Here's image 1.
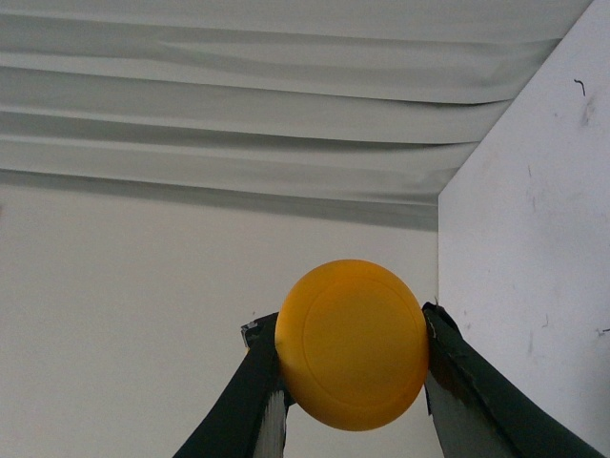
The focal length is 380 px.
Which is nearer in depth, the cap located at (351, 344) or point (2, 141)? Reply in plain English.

It looks like the cap located at (351, 344) is nearer.

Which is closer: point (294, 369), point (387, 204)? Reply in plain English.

Point (294, 369) is the nearer one.

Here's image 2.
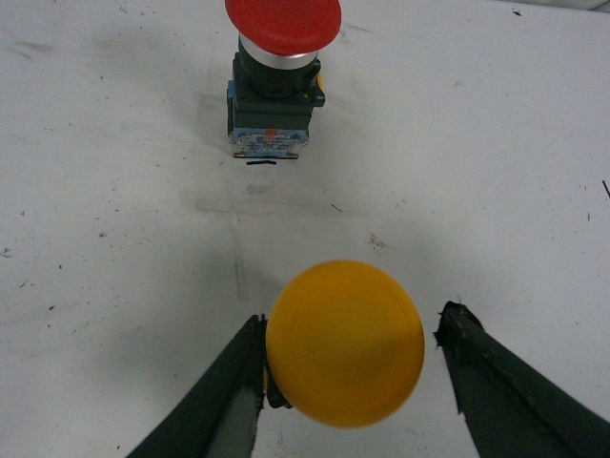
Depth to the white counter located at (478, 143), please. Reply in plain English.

21.9 centimetres or so.

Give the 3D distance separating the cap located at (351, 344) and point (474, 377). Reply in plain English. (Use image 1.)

Straight line: 2.5 centimetres.

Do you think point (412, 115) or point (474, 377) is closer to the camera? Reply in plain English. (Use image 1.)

It looks like point (474, 377) is nearer.

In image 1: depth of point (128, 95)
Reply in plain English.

58.6 centimetres or so.

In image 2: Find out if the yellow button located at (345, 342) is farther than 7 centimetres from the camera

Yes.

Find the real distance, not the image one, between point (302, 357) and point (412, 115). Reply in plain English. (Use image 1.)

About 61.2 centimetres.

